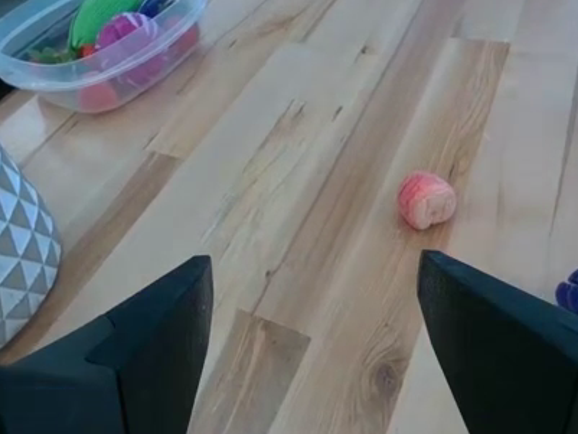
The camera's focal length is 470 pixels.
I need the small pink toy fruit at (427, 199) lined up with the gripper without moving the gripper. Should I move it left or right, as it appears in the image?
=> left
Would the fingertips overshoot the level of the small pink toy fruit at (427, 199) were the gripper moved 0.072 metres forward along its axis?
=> no
